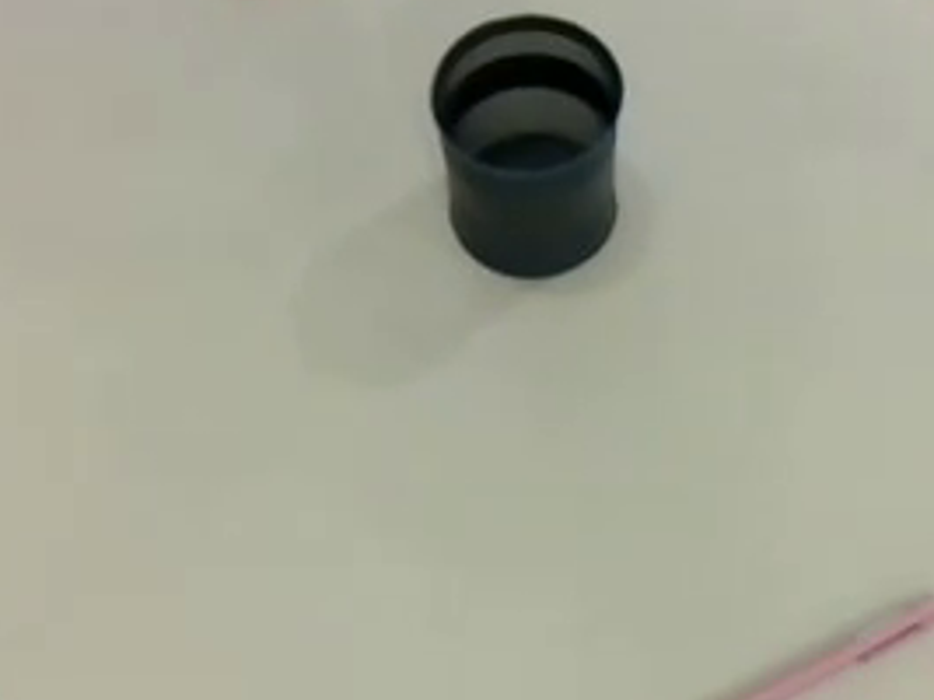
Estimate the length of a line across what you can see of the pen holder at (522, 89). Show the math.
Actual size: about 11.9 cm
Opposite edges: (526, 19), (526, 274)
Size in the image = 274 - 19 = 255 px
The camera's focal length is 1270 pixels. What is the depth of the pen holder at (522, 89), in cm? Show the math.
Distance from the camera = focal length * actual size / size in the image = 1270 * 11.9 / 255 = 59.3 cm
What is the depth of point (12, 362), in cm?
61.3
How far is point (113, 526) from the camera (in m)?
0.58
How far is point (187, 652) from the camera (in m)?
0.55
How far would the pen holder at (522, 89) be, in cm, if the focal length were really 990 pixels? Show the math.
Distance from the camera = focal length * actual size / size in the image = 990 * 11.9 / 255 = 46.2 cm
